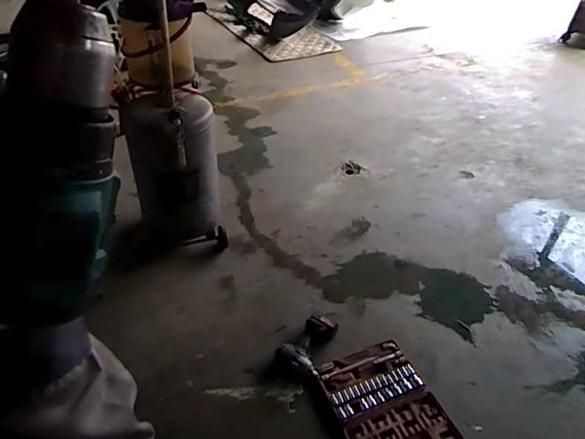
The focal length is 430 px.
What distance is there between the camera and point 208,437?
4.869 feet

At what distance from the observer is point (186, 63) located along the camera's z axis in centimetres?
173.5

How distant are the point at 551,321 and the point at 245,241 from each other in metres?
1.480

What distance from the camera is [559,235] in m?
2.481

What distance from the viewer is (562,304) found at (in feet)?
6.760

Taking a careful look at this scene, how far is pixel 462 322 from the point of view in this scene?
1950 millimetres

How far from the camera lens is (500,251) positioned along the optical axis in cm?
232.9

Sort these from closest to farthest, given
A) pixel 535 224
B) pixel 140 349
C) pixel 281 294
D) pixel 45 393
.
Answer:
pixel 45 393, pixel 140 349, pixel 281 294, pixel 535 224

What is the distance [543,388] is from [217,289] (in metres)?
1.410

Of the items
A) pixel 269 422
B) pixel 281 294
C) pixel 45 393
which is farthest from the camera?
pixel 281 294

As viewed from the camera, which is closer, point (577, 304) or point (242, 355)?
point (242, 355)

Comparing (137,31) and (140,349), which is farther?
(140,349)

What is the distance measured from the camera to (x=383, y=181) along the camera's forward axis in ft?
9.171

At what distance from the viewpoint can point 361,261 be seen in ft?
7.281

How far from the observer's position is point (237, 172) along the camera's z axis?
266.4 cm

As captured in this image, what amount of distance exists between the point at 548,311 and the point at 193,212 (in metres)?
1.726

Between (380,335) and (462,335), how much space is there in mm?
390

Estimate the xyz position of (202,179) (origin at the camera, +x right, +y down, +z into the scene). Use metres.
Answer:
(-0.409, -0.182, 1.960)

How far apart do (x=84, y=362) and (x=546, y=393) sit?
1.835 m

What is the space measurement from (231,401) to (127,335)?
518 millimetres

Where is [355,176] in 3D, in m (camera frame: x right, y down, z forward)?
(0.402, -0.273, 2.785)

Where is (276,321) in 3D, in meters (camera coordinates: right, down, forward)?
(-0.069, 0.445, 1.902)
